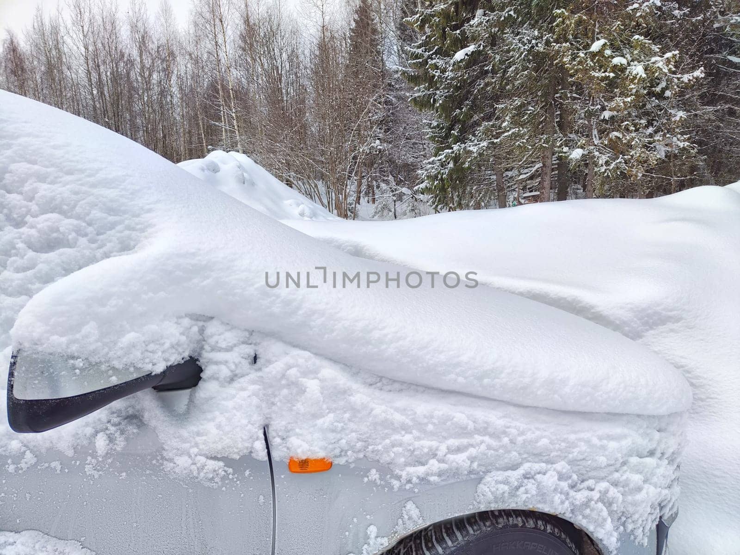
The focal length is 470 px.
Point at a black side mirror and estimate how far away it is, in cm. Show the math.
Pixel: (89, 400)
Opposite edges: (7, 412), (200, 373)
Size in the image = sqrt((200 - 7)**2 + (412 - 373)**2) = 197 px
True size ~ 25.0 cm
Depth = focal length * true size / size in the image = 470 * 25.0 / 197 = 59.6 cm
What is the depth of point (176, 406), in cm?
65.6
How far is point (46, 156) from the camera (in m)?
0.664
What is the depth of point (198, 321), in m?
0.654
